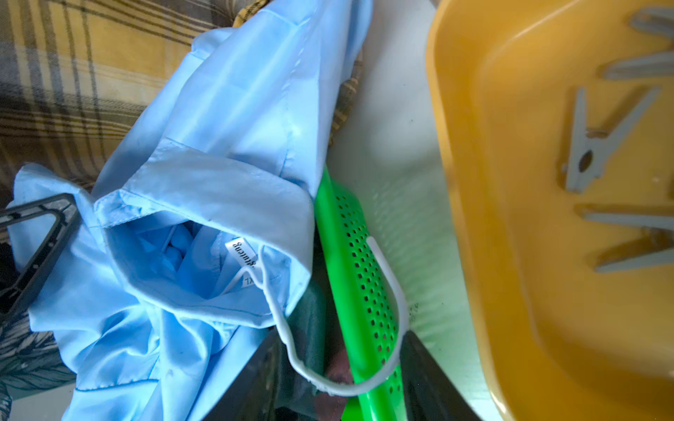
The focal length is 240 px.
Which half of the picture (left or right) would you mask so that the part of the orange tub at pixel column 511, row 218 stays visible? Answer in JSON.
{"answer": "left"}

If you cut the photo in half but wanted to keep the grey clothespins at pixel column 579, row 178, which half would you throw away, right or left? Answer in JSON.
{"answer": "left"}

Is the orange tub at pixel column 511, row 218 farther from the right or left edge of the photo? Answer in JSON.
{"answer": "left"}

